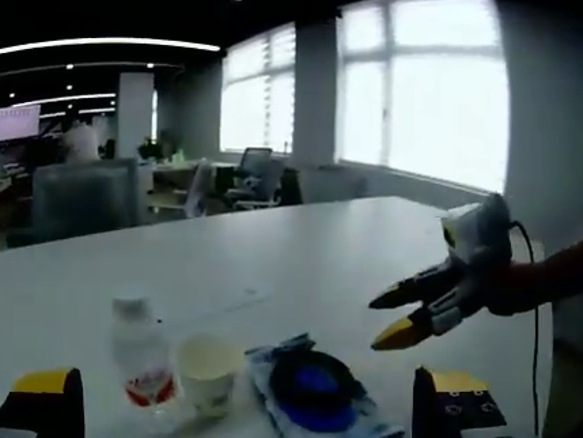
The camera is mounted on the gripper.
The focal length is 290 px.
The surface at x=74, y=63 is how far from the camera (feet)?
About 10.4 ft
The surface at x=370, y=182 is how far from the camera (feet)?
About 8.4 ft
The surface at x=356, y=109 is how far from the camera (feet)?
About 8.6 ft
The surface at x=219, y=384 is how far from the camera (feet)?
About 0.8 ft
